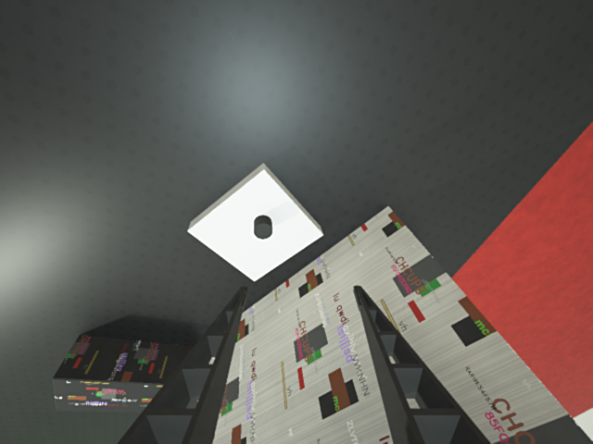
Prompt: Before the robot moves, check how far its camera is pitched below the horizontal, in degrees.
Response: 56

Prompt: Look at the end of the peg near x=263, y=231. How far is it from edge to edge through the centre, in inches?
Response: 0.5

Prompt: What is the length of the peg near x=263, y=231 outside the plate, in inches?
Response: 0.4

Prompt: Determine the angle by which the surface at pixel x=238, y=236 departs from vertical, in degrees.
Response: 90

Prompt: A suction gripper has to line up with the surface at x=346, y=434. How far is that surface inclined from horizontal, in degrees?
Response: 90

